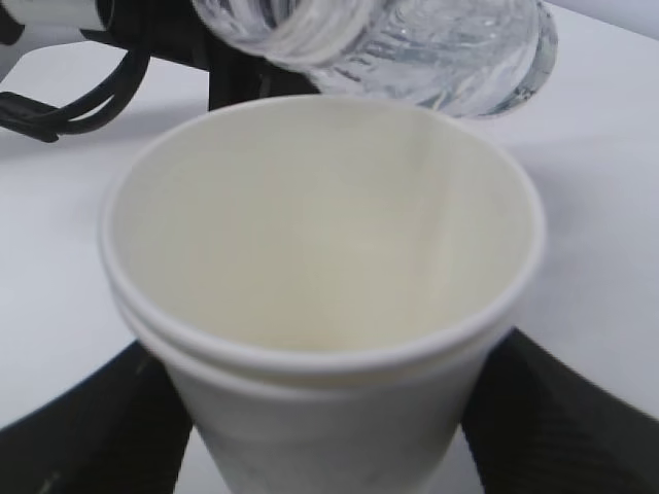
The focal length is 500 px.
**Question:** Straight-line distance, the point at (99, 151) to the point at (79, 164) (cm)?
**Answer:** It comes to 1.7 centimeters.

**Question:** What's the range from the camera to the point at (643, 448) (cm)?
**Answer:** Close to 6.4 centimeters.

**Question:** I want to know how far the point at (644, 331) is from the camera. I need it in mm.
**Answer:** The camera is 197 millimeters from the point at (644, 331).

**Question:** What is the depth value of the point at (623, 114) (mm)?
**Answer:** Around 339 millimeters.

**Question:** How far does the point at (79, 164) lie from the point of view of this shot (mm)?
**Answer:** 333 millimeters from the camera.

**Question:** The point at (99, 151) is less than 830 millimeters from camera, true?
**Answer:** Yep.

